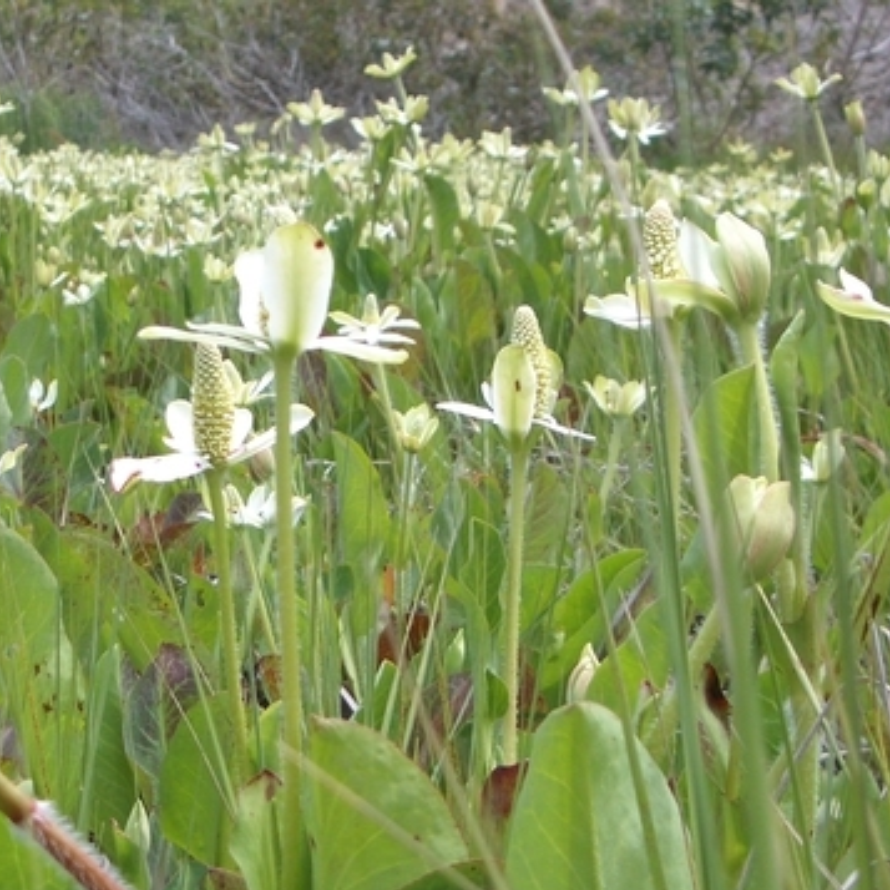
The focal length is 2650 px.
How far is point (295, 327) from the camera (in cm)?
43.2
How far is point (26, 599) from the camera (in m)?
0.603
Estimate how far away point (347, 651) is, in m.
0.629
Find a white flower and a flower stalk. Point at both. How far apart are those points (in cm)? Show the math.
White flower: at (282, 302), depth ≈ 42.9 cm
Flower stalk: at (38, 831), depth ≈ 32.7 cm
Difference in the image plane ≈ 8.4 cm
Depth difference = 42.9 - 32.7 = 10.2 cm
Straight-line distance = sqrt(difference in the image plane^2 + depth difference^2) = sqrt(8.4^2 + 10.2^2) = 13.2 cm
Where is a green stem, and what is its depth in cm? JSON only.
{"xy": [290, 681], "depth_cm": 42.8}
